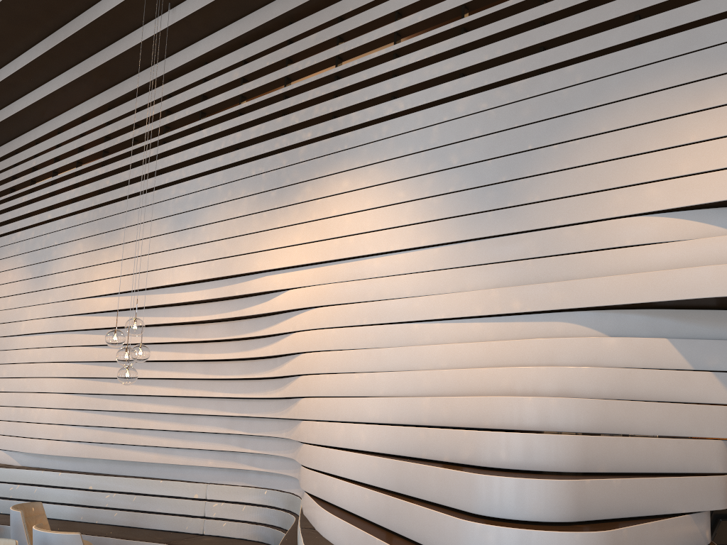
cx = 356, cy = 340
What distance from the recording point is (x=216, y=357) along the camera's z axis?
6.10m

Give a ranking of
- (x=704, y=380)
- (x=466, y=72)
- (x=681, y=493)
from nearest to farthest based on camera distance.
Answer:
(x=681, y=493), (x=704, y=380), (x=466, y=72)

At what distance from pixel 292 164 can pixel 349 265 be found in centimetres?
116

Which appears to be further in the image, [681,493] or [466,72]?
[466,72]

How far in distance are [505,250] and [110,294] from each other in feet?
15.1

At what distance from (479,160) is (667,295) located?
1574 millimetres

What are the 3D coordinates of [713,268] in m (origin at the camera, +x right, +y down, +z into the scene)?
(1.85, -0.37, 3.25)

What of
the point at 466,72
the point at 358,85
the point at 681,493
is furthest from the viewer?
the point at 358,85

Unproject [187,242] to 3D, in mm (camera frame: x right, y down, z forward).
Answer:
(-1638, -952, 6087)

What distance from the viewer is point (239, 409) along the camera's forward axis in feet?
20.3

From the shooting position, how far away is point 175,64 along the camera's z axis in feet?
21.6

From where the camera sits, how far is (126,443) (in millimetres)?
6854

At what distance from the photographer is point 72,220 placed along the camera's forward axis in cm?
748

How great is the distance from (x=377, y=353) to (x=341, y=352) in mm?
363

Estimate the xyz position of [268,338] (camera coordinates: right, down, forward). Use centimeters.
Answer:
(-78, -2, 556)

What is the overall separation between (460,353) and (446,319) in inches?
15.1

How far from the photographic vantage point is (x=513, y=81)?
4261mm

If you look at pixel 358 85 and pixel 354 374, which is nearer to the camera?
pixel 354 374

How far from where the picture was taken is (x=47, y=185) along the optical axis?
26.9 ft

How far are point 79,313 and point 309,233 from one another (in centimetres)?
348

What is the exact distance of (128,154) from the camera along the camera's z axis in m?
7.08

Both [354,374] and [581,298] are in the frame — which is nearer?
[581,298]

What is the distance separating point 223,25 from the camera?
241 inches
